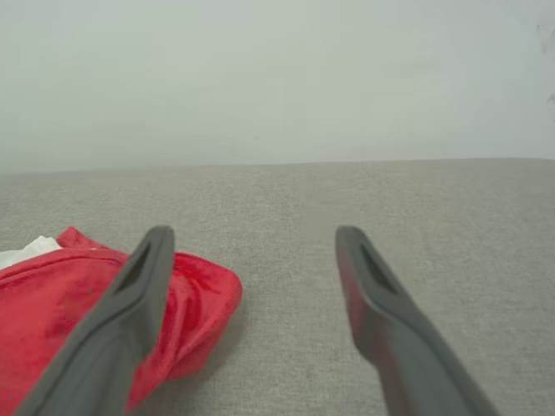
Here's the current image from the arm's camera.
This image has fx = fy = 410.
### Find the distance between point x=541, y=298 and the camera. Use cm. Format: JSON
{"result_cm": 29.0}

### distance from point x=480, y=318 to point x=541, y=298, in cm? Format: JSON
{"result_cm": 5.1}

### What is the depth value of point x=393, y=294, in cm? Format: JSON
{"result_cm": 8.5}

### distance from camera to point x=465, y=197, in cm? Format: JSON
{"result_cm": 40.6}

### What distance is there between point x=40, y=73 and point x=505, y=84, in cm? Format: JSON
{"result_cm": 68.5}

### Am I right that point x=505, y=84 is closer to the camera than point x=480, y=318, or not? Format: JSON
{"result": false}

